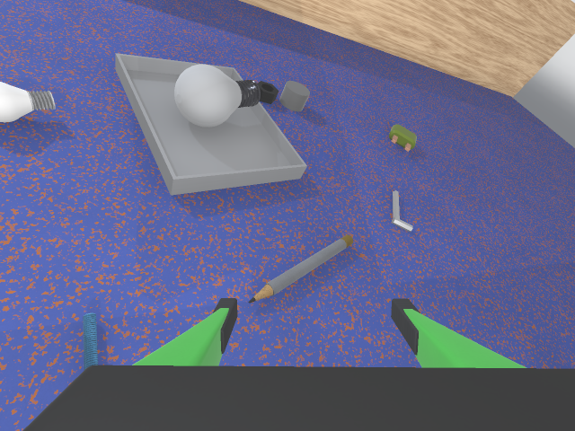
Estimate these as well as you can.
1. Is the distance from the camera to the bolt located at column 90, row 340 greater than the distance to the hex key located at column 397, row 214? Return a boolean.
false
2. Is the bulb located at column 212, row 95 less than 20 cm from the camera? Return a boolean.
false
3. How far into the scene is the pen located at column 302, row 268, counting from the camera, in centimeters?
22.8 cm
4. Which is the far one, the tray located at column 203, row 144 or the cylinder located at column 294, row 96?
the cylinder
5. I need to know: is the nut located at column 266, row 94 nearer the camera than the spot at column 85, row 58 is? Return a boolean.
false
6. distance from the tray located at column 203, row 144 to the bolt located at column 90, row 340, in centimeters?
18.5 cm
